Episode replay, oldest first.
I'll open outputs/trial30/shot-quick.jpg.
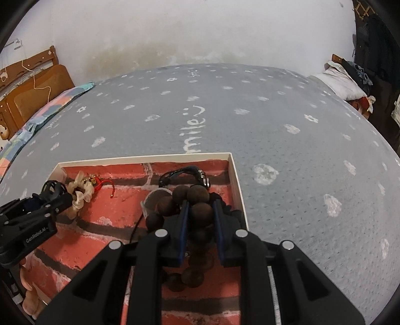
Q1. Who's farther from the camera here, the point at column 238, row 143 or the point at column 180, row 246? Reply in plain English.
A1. The point at column 238, row 143 lies farther out.

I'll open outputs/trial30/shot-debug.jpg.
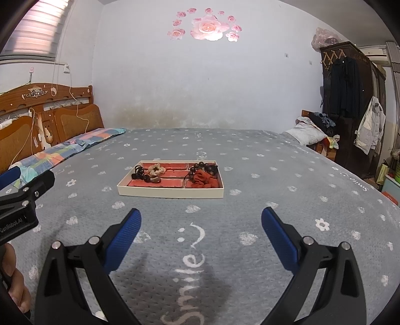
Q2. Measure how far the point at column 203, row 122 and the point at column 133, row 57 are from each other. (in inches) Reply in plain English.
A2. Looks like 46.3 inches.

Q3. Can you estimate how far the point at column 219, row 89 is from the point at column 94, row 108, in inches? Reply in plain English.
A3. Just about 58.7 inches.

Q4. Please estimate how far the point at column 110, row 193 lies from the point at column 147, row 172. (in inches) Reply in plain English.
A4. Roughly 7.5 inches in a straight line.

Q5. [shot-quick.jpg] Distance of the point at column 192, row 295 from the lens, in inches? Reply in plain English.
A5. That's 4.2 inches.

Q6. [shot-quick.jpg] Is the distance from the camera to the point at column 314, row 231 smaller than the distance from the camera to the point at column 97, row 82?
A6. Yep.

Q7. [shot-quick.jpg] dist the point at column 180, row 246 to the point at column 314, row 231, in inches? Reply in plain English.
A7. Looks like 6.7 inches.

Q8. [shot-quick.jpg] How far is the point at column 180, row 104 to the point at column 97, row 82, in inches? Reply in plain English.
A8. About 47.7 inches apart.

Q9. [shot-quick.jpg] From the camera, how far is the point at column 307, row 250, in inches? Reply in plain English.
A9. It's about 4.8 inches away.

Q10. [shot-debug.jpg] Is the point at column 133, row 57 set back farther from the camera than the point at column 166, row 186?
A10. Yep.

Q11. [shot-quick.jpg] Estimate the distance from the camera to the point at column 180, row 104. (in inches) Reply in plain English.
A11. 16.3 inches.

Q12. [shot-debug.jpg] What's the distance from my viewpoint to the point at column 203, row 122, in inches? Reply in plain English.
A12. Somewhere near 66.0 inches.

